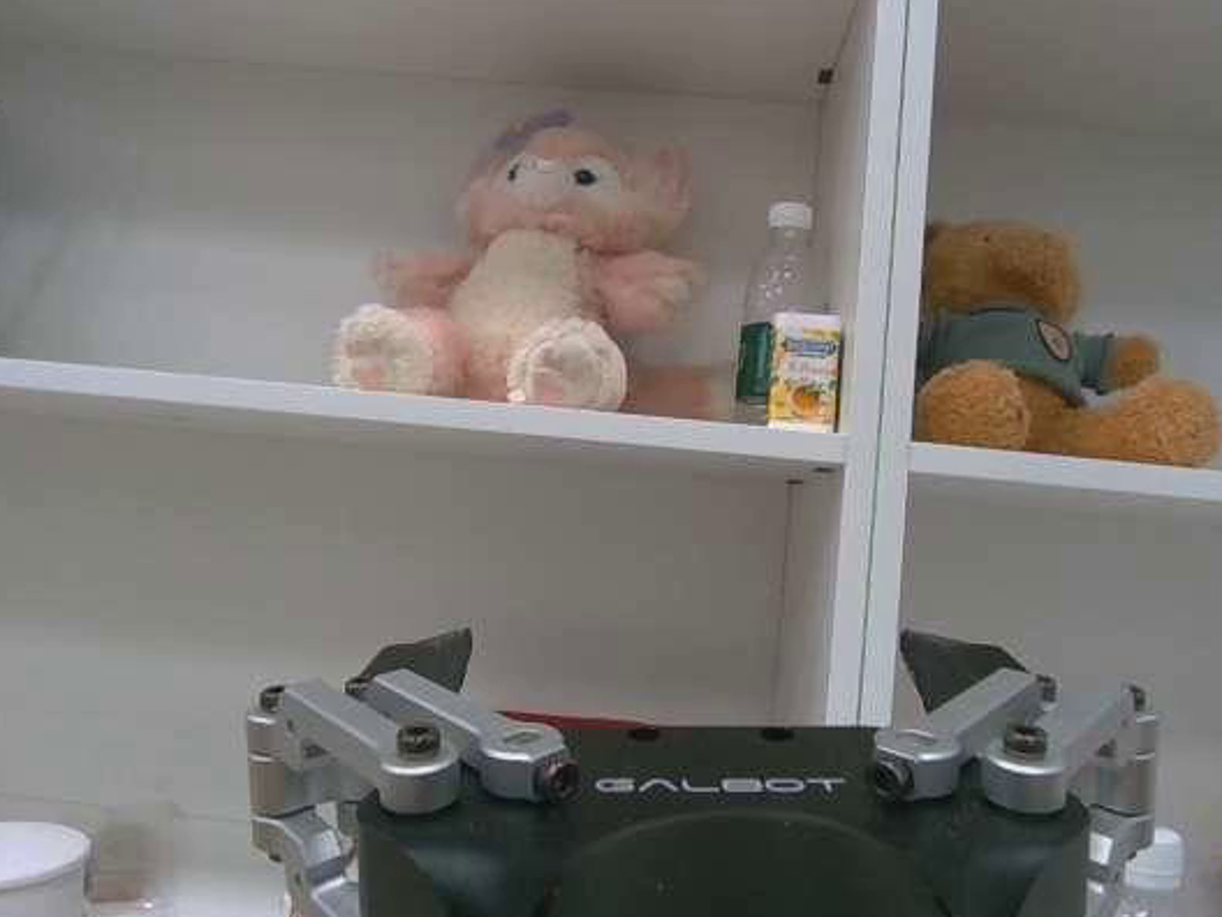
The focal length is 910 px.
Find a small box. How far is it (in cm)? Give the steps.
Location: (806, 339)
Edges: (770, 369), (837, 373)
Span in the image = √((837 - 770)² + (373 - 369)²) = 67 px
Actual span ≈ 4.2 cm
Distance from the camera = focal length × actual span / span in the image = 910 × 4.2 / 67 = 57.0 cm
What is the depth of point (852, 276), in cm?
57.1
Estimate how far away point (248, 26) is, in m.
0.75
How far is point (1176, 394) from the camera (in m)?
0.58
